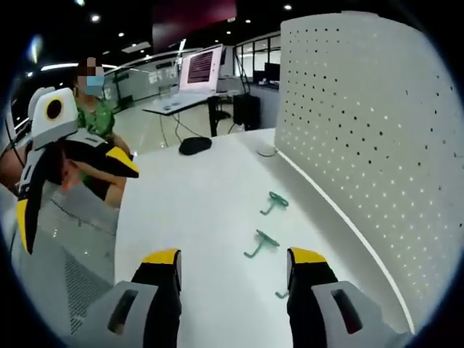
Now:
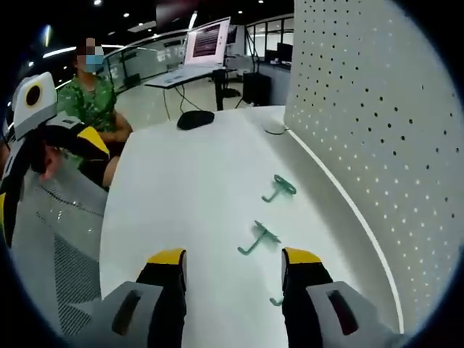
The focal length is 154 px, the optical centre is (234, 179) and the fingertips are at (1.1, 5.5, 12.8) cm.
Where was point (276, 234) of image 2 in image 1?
[275, 239]
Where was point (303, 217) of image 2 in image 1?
[296, 225]
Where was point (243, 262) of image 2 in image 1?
[247, 265]
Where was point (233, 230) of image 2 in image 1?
[238, 239]
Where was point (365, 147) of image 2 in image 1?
[348, 161]
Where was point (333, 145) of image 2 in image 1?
[318, 161]
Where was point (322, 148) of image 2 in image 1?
[309, 166]
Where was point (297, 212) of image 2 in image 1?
[291, 221]
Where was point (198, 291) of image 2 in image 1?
[202, 292]
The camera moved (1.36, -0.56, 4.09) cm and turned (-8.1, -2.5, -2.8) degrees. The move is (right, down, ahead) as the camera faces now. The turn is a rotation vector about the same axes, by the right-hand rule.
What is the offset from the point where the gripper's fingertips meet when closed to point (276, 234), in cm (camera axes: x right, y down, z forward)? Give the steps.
Same point in image 1: (275, 239)
Lens distortion: too large to triangulate
Depth: about 18.7 cm
Right of the camera: about 5.5 cm
Down from the camera: about 7.2 cm
Offset = (right, down, depth) - fingertips = (5.5, 7.2, 18.7) - (1.1, 5.5, 12.8) = (4.4, 1.7, 5.9) cm
Would the fingertips close on that exact spot? no
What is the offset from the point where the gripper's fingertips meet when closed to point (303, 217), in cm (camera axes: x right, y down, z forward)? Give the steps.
Same point in image 1: (296, 225)
Lens distortion: too large to triangulate
Depth: about 20.2 cm
Right of the camera: about 10.0 cm
Down from the camera: about 5.6 cm
Offset = (right, down, depth) - fingertips = (10.0, 5.6, 20.2) - (1.1, 5.5, 12.8) = (8.9, 0.1, 7.4) cm
Would the fingertips close on that exact spot? no
